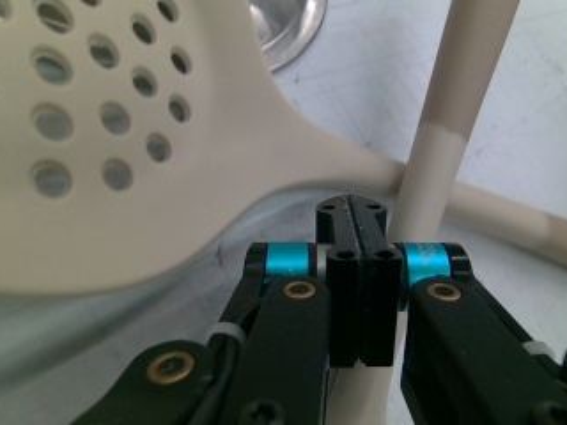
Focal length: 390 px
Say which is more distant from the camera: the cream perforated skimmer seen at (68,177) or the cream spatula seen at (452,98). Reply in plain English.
The cream spatula is farther.
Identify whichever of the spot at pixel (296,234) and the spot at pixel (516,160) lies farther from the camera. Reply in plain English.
The spot at pixel (516,160) is more distant.
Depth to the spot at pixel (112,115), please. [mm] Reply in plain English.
Depth: 83 mm.
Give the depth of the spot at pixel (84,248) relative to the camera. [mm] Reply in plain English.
Somewhere near 68 mm.
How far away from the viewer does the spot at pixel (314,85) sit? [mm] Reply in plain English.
It's about 133 mm away.
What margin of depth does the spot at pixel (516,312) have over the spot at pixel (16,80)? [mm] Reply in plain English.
Something like 76 mm.
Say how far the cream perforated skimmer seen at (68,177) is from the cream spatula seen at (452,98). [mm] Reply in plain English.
The distance is about 99 mm.
